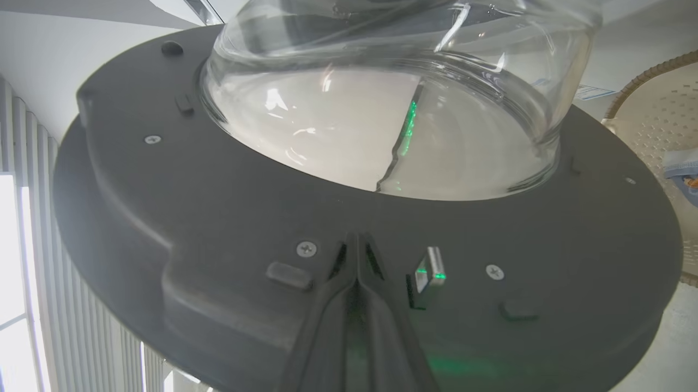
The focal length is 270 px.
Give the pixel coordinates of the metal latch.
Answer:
[431, 269]

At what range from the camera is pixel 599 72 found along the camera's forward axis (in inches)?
16.18

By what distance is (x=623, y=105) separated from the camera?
32.4 centimetres

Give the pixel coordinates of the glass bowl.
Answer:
(381, 109)
